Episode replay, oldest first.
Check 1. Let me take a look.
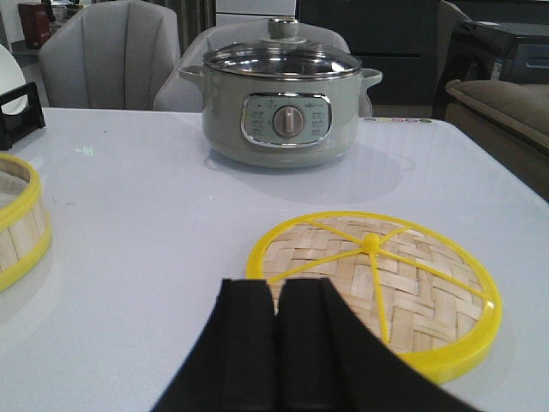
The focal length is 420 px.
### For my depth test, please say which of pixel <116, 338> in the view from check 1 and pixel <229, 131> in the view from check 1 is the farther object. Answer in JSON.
{"estimate": "pixel <229, 131> in the view from check 1"}

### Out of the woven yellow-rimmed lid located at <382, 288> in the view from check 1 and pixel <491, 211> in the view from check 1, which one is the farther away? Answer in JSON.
{"estimate": "pixel <491, 211> in the view from check 1"}

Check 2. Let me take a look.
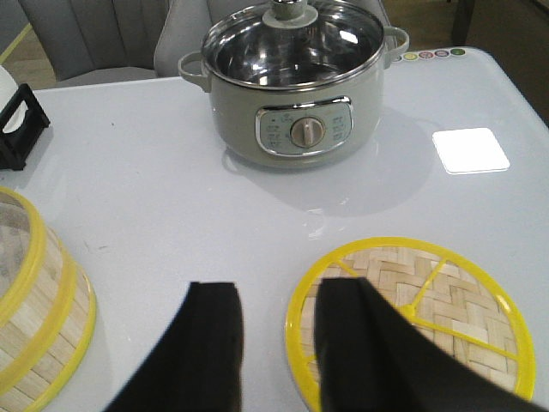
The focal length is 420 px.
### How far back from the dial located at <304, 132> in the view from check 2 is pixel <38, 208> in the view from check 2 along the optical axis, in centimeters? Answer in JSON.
{"estimate_cm": 7.6}

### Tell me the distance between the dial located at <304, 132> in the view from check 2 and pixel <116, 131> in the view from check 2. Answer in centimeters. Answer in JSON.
{"estimate_cm": 34.9}

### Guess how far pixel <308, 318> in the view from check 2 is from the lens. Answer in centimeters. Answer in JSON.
{"estimate_cm": 41.3}

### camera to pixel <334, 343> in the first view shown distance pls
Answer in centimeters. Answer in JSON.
{"estimate_cm": 8.6}

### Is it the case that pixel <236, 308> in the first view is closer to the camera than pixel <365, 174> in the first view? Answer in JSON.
{"estimate": true}

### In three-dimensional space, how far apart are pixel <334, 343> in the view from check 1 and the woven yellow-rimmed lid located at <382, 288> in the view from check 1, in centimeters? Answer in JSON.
{"estimate_cm": 26.9}

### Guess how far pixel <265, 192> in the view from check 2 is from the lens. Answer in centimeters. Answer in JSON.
{"estimate_cm": 56.7}

